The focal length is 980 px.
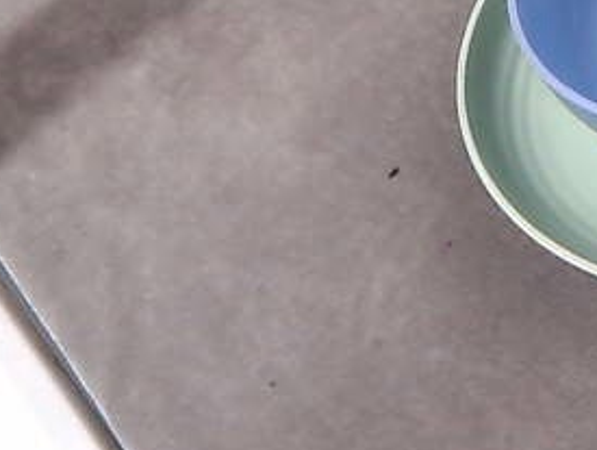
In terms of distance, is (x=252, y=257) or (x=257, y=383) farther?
(x=252, y=257)

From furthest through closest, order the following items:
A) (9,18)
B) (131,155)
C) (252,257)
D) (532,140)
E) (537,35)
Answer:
(9,18), (131,155), (252,257), (532,140), (537,35)

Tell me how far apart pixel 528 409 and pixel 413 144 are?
12.7cm

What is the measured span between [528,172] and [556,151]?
15 mm

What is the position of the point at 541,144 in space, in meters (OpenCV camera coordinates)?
(0.094, -0.031, 0.374)

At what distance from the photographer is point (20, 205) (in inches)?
18.89

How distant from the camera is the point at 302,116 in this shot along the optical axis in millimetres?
435

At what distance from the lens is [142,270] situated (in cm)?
43.0

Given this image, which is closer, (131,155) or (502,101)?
(502,101)

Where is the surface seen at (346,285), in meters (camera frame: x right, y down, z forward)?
(0.019, 0.024, 0.385)

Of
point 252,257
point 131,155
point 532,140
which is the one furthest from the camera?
point 131,155

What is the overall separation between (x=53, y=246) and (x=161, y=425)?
113 millimetres

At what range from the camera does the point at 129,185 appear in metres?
0.457

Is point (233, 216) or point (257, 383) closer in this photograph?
point (257, 383)

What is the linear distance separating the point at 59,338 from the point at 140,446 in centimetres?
7.0

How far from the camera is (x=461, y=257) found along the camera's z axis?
370 millimetres

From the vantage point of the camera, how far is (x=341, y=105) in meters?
0.429

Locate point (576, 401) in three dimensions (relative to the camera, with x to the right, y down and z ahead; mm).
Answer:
(95, 60, 325)

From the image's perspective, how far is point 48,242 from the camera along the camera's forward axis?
46.1 centimetres

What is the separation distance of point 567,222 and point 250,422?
14.1 centimetres

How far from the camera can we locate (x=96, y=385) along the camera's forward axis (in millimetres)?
411

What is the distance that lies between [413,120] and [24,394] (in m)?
0.199

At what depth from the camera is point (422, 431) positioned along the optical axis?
0.342 meters
